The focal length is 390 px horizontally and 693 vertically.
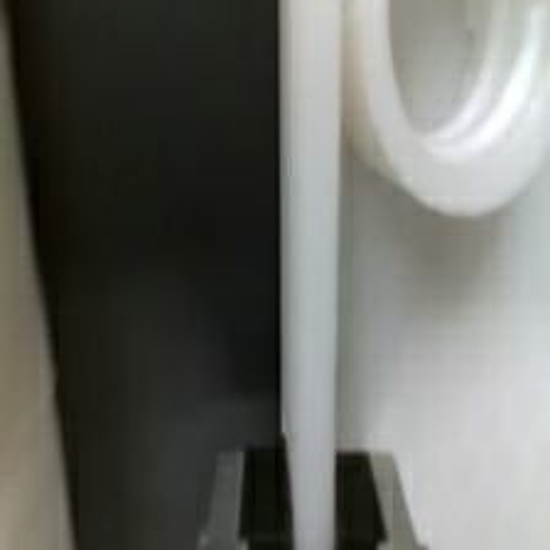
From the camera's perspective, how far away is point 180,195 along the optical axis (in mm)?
94

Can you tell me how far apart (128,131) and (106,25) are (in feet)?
0.045

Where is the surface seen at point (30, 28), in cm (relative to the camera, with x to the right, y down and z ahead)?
(-5.6, -3.1, 8.8)

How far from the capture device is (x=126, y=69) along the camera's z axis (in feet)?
0.294

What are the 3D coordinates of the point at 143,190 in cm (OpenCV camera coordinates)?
(-3.3, -1.1, 9.4)

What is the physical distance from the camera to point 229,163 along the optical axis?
0.306ft

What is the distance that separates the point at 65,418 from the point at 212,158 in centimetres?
5.5

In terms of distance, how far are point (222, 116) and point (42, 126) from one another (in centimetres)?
4.2

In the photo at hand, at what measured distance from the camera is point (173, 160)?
9.3 centimetres

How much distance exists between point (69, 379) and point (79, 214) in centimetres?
2.5

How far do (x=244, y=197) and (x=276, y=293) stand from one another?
16mm

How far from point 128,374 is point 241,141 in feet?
0.148

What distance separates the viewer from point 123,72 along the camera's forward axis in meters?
0.090

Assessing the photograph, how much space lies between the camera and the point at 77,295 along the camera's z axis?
0.098 m

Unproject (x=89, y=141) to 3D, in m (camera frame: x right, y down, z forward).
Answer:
(-0.045, -0.017, 0.092)

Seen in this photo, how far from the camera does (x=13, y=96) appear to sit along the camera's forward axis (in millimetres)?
90

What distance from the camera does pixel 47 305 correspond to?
9.8 centimetres

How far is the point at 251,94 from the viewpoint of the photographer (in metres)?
0.091
